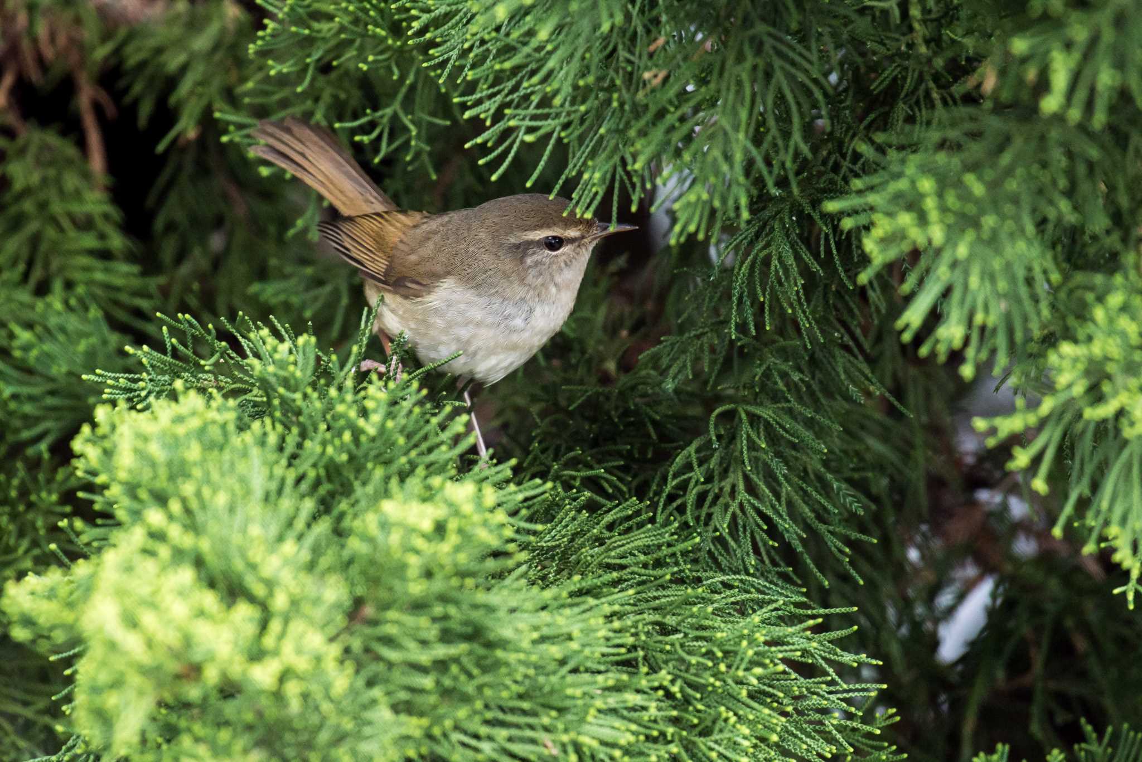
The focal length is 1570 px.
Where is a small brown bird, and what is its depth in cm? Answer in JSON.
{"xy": [448, 260], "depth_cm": 44.4}
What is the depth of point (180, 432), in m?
0.290
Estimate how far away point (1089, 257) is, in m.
0.298
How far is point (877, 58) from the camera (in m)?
0.335
